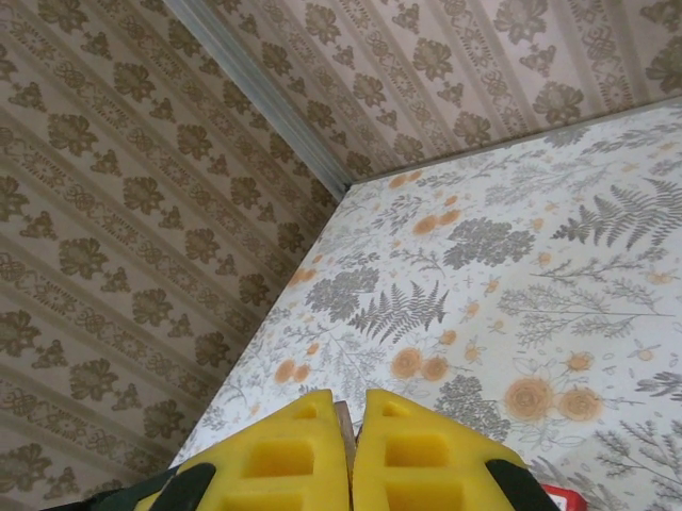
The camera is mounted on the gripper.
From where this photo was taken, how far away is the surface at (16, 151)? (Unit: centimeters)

Roughly 60.3 cm.

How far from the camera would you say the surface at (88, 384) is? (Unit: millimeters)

Roughly 649 mm.

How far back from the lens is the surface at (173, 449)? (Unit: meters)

Roughly 0.726 m.

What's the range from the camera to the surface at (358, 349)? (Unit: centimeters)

Roughly 54.9 cm.

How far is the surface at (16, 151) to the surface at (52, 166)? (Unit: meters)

Roughly 0.046 m.

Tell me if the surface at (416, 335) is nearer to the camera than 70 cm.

Yep.

